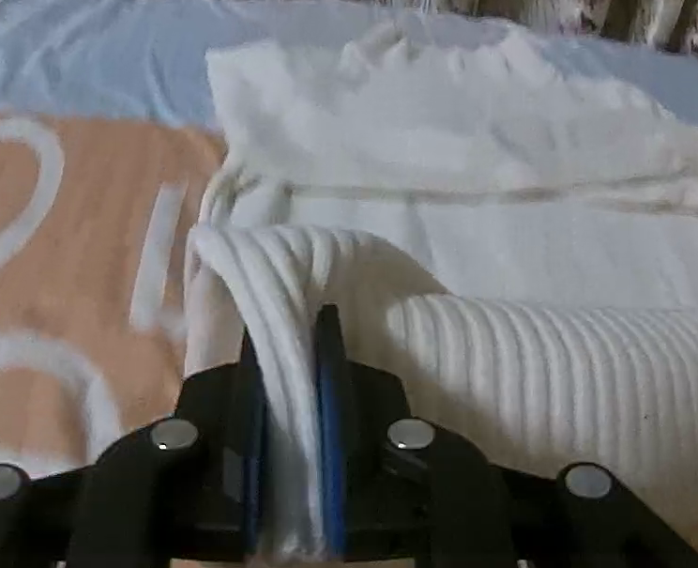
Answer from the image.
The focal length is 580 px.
Q: Give the pixel coordinates of the pale blue sheet.
A: (62, 44)
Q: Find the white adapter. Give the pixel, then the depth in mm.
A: Not in view
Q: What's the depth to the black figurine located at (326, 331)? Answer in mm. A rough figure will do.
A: Not visible
Q: I want to know how far the spot at pixel (580, 377) is from the camera. Answer in mm. A rough figure will do.
A: Approx. 131 millimetres
Q: Say the depth of the spot at pixel (245, 511). Answer in mm. A rough figure will do.
A: Approx. 71 millimetres
Q: What's the distance from my viewpoint to the white knit sweater located at (569, 232)? Answer in mm. A rough figure will do.
A: Approx. 339 millimetres
